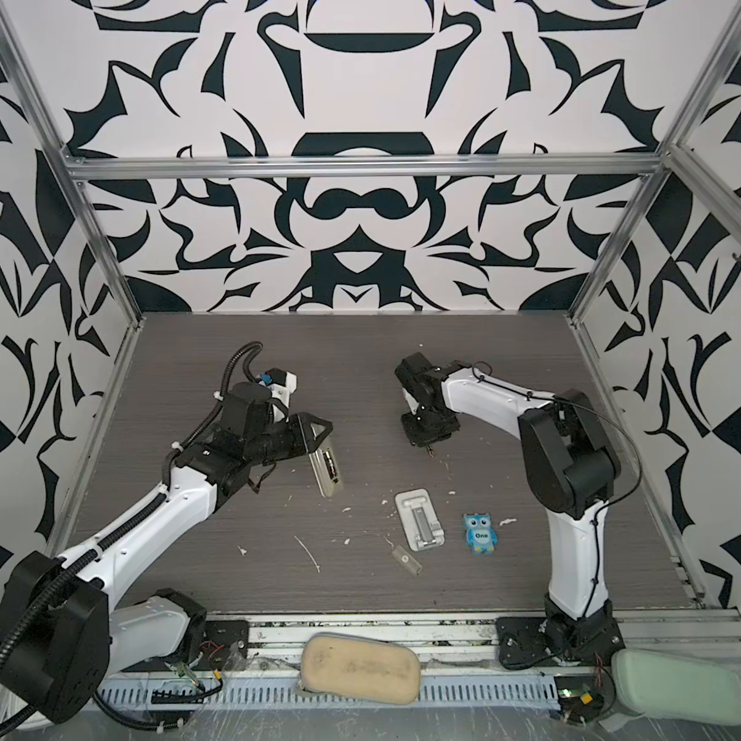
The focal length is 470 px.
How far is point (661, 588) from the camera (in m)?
0.81
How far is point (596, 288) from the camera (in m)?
1.18
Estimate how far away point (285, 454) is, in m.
0.72
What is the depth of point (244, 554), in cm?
84.5
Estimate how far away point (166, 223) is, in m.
1.07
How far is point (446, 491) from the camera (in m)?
0.92
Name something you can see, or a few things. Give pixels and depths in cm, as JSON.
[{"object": "remote battery cover", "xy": [401, 554], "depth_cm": 84.4}, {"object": "blue owl figurine", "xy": [480, 535], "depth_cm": 85.2}]
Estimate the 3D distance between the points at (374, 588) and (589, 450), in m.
0.45
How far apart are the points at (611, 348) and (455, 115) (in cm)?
67.4
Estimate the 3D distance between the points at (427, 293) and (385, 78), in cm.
53.5
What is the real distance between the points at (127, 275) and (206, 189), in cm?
33.8
